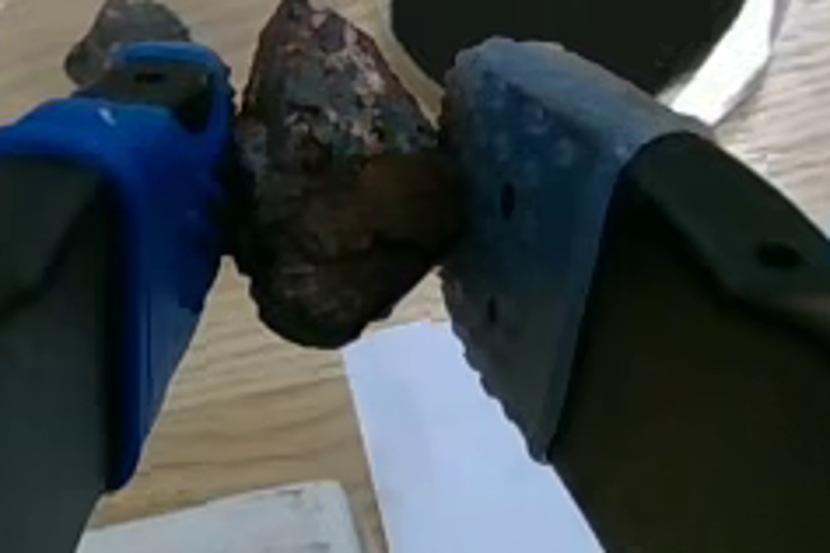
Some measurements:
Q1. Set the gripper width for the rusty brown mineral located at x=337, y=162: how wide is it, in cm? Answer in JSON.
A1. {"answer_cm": 2.3}

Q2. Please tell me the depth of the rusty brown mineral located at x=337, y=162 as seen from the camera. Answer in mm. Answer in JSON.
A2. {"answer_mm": 137}

